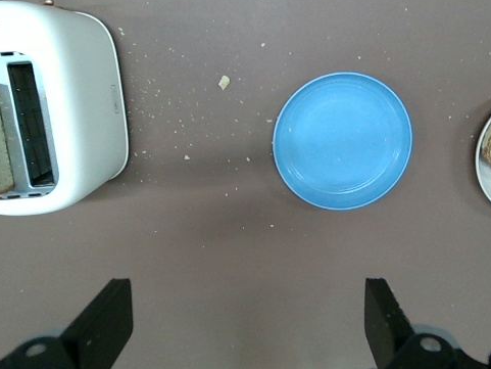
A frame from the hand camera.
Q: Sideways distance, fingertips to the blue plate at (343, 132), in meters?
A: right by 0.110 meters
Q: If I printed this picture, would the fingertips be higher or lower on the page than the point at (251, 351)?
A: higher
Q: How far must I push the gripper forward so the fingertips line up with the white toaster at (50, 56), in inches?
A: approx. 9.5 inches
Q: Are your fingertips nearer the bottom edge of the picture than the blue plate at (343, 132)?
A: yes
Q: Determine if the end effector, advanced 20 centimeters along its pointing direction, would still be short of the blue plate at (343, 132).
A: yes
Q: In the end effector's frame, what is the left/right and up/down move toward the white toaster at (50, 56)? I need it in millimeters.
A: left by 215 millimeters / up by 123 millimeters
